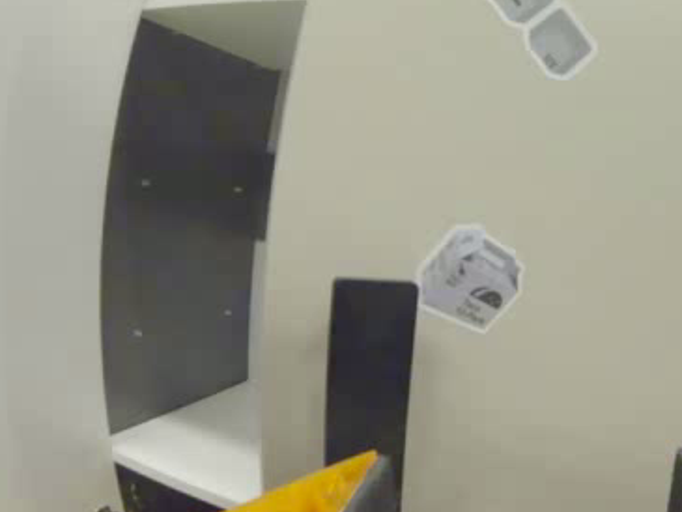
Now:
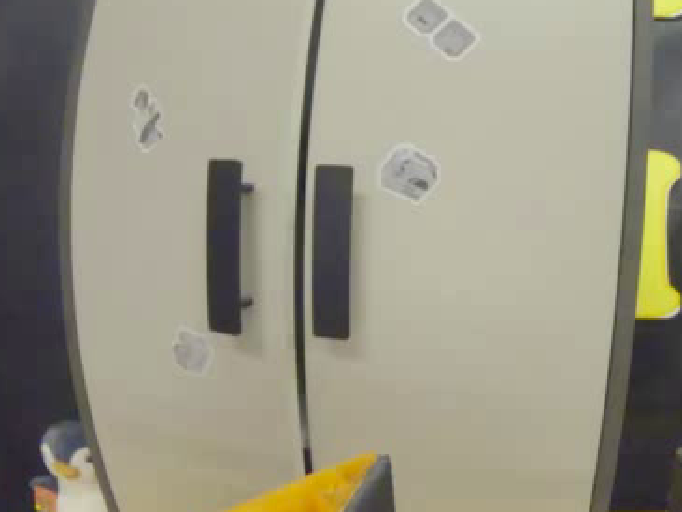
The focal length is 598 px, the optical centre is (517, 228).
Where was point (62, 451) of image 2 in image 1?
hidden
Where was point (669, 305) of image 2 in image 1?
out of view
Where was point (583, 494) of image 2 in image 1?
out of view
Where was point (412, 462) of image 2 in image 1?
out of view
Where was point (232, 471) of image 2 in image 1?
out of view
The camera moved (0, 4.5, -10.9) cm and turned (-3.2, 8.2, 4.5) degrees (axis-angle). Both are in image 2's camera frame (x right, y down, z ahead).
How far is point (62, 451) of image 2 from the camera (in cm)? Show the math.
Match in image 1: hidden, so can't triangulate
Depth by eye: about 55.9 cm
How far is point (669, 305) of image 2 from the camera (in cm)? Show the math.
Match in image 1: out of view, so can't triangulate
Depth by eye: about 104.5 cm
